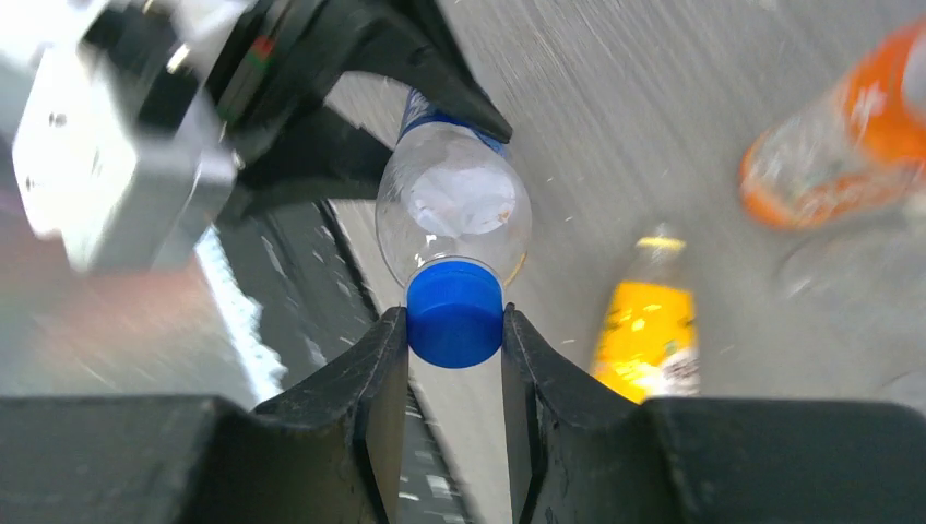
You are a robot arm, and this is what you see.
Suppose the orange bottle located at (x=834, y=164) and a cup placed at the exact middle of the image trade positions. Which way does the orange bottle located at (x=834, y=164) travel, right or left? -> left
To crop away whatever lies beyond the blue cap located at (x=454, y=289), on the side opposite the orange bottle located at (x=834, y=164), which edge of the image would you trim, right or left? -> left
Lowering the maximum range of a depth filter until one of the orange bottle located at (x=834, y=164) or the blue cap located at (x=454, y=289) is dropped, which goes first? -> the orange bottle
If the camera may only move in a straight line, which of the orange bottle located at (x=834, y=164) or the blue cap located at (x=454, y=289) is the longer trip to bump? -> the orange bottle
